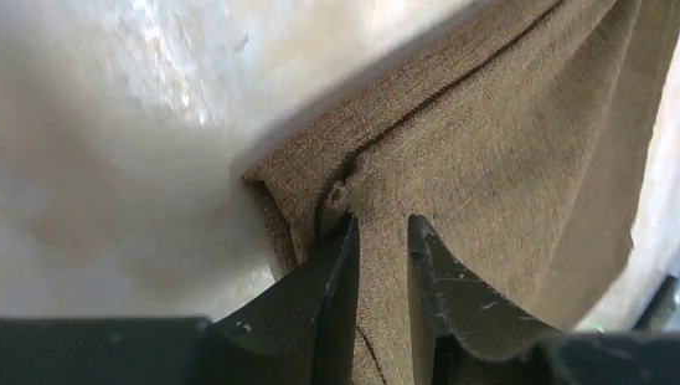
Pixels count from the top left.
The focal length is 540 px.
Q1. Find the distance between the spot at pixel (x=217, y=304) and the camera.
A1. Roughly 13.4 centimetres

Q2. closer to camera: the spot at pixel (x=618, y=57) or the spot at pixel (x=17, y=365)?
A2. The spot at pixel (x=17, y=365)

Q3. Depth estimate for the spot at pixel (x=613, y=98), please.
A3. Roughly 25.3 centimetres

Q4. Guess how far the spot at pixel (x=154, y=277) is from the lens.
A4. Roughly 11.9 centimetres

